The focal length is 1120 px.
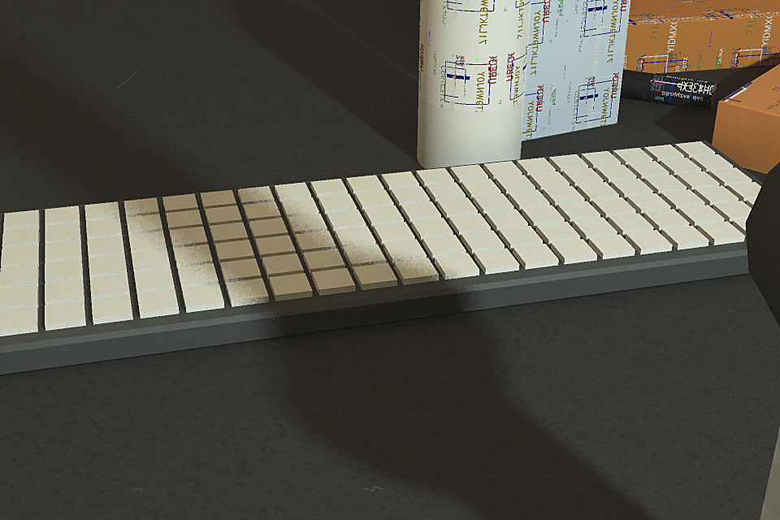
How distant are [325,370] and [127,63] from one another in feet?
1.37

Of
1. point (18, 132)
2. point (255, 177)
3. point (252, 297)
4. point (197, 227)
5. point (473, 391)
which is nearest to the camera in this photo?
point (473, 391)

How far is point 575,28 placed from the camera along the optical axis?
65.5 centimetres

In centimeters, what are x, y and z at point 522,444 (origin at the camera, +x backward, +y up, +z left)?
(-41.5, -6.9, -4.9)

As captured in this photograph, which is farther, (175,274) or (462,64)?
(462,64)

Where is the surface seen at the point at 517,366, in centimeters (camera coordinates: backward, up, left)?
(-46.1, -4.4, -5.3)

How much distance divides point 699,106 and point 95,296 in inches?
16.60

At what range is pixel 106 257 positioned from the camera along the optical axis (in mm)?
506

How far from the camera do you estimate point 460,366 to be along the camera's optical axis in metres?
0.46

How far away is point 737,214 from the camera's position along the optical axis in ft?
1.80

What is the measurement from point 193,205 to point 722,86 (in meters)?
0.40

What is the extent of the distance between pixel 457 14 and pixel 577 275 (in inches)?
6.46

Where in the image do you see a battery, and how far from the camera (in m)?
[668,89], 0.722 m

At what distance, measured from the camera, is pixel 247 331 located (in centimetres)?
47.1

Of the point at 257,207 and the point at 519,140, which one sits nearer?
the point at 257,207

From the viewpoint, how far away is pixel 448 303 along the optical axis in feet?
1.61

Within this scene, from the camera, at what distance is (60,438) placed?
41.7 cm

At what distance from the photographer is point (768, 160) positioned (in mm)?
629
